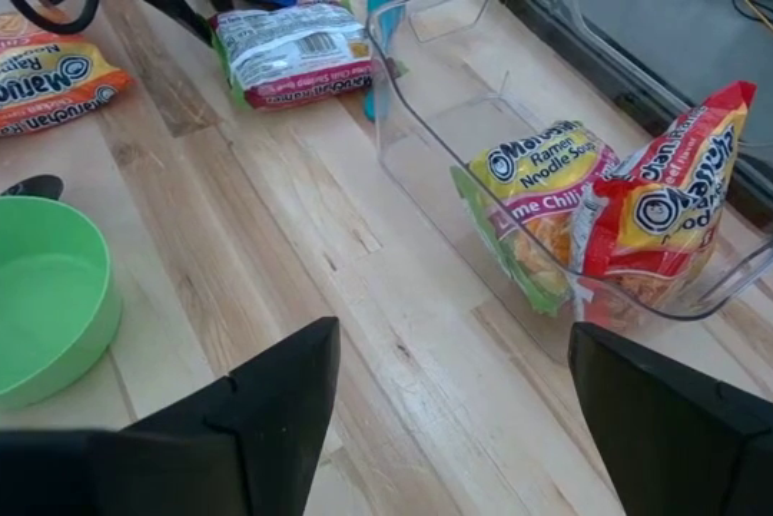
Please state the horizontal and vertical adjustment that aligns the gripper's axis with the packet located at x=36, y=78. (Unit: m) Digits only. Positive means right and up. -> -0.283, 0.063
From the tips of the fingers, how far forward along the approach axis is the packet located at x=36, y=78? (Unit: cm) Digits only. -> 26.1
